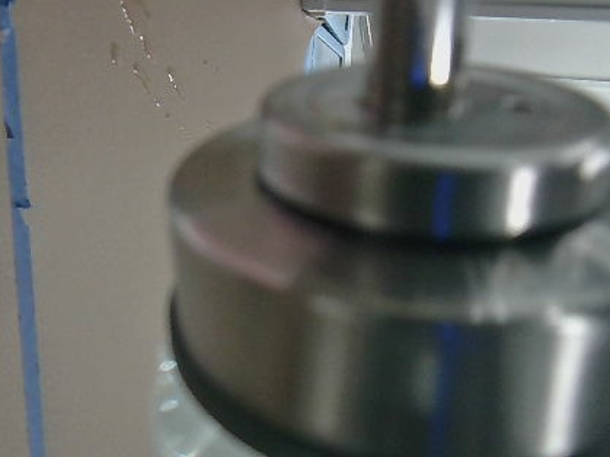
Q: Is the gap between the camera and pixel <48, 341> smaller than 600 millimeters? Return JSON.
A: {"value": true}
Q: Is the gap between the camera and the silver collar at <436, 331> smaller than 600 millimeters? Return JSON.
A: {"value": true}
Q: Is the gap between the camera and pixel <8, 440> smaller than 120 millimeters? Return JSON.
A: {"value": false}
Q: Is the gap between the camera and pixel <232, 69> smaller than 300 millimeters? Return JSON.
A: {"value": false}
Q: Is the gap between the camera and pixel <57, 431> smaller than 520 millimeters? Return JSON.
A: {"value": true}
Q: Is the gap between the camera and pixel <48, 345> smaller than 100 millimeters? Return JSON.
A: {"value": false}
